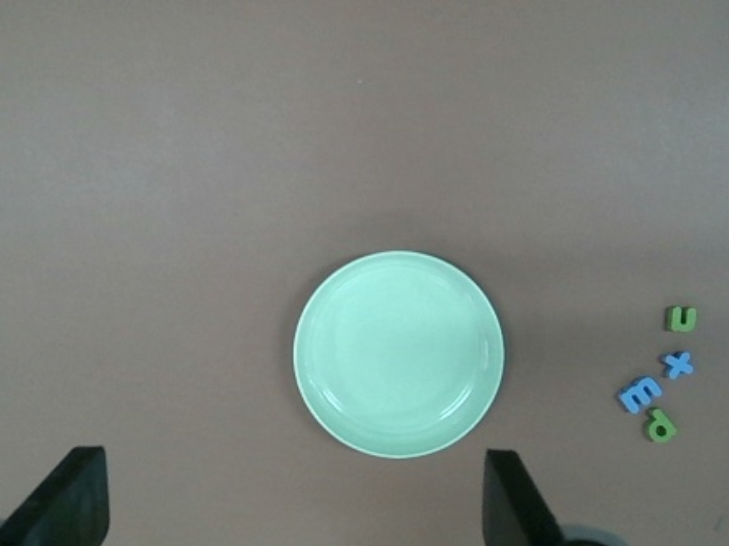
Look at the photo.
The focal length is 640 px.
- depth reading for the surface at (512, 27): 61.2 centimetres.
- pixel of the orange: Not in the image.
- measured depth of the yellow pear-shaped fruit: Can't see any yellow pear-shaped fruit.
- the surface at (347, 98) → the green plate at (396, 355) length: 25.6 centimetres.
